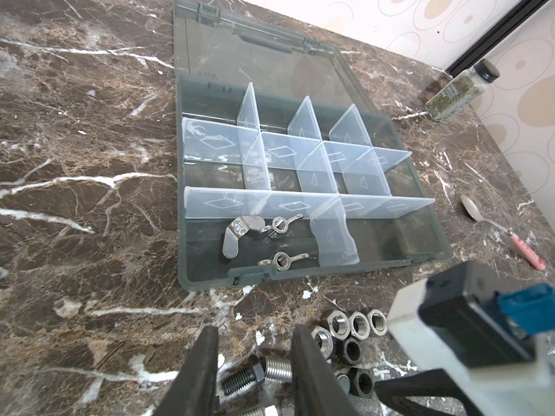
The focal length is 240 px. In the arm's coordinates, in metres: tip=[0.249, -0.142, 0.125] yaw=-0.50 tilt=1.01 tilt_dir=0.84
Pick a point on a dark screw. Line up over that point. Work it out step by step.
Dark screw: at (251, 375)
Spot straight below the gripper: (202, 344)
Error right in the image ≈ 0.037 m
Error up in the image ≈ -0.020 m
Image right, in the arm's axes = (cos(yaw), sin(yaw)) = (cos(-0.50), sin(-0.50)) = (0.878, -0.479)
Image up, in the arm's axes = (-sin(yaw), cos(yaw)) = (0.479, 0.878)
Move = error right × image right + error up × image up = 0.037 × (0.878, -0.479) + (-0.020) × (0.479, 0.878) = (0.023, -0.035) m
Target = tip + move = (0.249, -0.142) + (0.023, -0.035) = (0.272, -0.177) m
Length of the move = √(0.023² + (-0.035)²) = 0.042 m
Already lined up (within 0.02 m)? 0.042 ≥ 0.02, so no
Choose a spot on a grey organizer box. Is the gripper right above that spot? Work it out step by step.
Grey organizer box: at (276, 155)
Spot straight below the gripper: (202, 344)
Error right in the image ≈ 0.062 m
Error up in the image ≈ 0.175 m
Image right, in the arm's axes = (cos(yaw), sin(yaw)) = (cos(-0.50), sin(-0.50)) = (0.878, -0.479)
Image up, in the arm's axes = (-sin(yaw), cos(yaw)) = (0.479, 0.878)
Move = error right × image right + error up × image up = 0.062 × (0.878, -0.479) + 0.175 × (0.479, 0.878) = (0.138, 0.124) m
Target = tip + move = (0.249, -0.142) + (0.138, 0.124) = (0.387, -0.018) m
Length of the move = √(0.138² + 0.124²) = 0.186 m
Lined up (within 0.02 m)? 0.186 ≥ 0.02, so no
